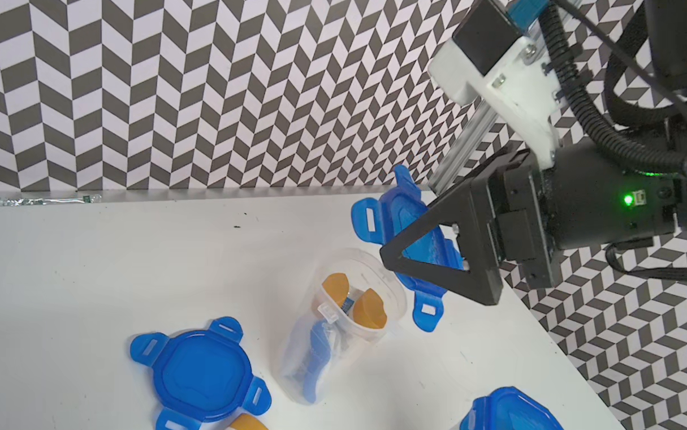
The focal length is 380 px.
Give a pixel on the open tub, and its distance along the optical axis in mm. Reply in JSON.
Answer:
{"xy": [331, 328], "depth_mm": 293}

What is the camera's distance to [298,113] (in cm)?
54.9

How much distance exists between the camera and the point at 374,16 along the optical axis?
52.1 cm

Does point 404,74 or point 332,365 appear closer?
point 332,365

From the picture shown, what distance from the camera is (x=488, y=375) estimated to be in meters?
0.507

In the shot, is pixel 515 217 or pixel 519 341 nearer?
pixel 515 217

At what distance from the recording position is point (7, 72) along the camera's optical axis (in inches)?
13.34

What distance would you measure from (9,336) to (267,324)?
8.81 inches

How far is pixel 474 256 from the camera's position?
0.709ft

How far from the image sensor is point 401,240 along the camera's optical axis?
251 millimetres

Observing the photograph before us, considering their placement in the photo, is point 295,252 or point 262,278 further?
point 295,252

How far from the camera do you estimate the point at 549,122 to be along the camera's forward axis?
0.754 ft

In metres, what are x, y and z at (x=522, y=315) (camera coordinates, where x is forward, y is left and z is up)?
(0.650, -0.306, -0.164)

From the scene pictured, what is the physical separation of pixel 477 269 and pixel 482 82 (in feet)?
0.330

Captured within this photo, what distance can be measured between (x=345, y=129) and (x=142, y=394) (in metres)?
0.449

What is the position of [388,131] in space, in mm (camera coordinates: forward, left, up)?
(680, -78, 128)

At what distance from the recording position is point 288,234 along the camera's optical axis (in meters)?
0.531

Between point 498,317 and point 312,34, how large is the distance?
477 mm
